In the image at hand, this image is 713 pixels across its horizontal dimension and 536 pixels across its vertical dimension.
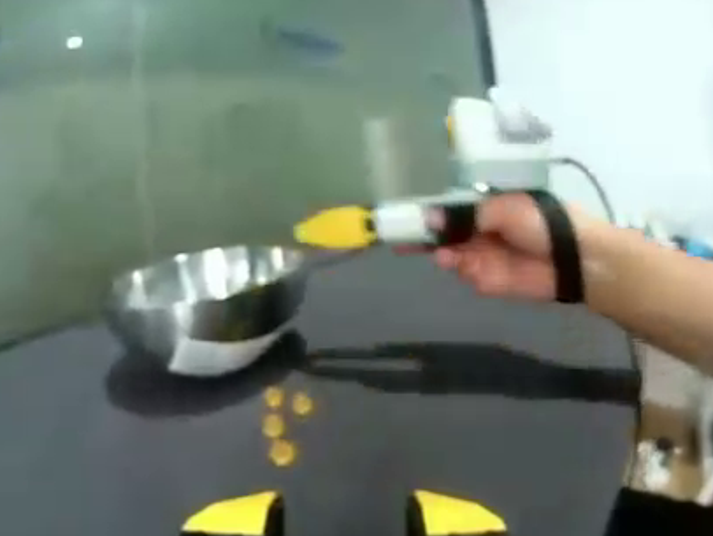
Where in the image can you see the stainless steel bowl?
(209,299)

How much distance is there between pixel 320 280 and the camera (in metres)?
0.621

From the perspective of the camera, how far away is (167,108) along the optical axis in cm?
59.5

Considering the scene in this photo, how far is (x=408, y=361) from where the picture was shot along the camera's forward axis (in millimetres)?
319

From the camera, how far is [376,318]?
42.6 cm

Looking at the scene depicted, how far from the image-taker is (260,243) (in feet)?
2.585

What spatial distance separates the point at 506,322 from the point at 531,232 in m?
0.197

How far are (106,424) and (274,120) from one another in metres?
0.702

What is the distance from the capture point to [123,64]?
0.511 m

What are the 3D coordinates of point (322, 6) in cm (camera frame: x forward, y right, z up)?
(79.9, -8.2, 69.2)

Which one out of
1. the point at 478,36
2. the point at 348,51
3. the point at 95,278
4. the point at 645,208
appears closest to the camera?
the point at 95,278

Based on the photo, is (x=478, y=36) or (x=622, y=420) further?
(x=478, y=36)

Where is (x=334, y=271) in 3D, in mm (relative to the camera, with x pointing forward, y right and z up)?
(673, -39, -6)

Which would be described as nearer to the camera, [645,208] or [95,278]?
[95,278]

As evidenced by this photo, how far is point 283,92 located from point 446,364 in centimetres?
71.3

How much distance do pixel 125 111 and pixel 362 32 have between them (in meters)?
0.677

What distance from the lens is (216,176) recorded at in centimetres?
69.5

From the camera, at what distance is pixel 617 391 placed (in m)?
0.236
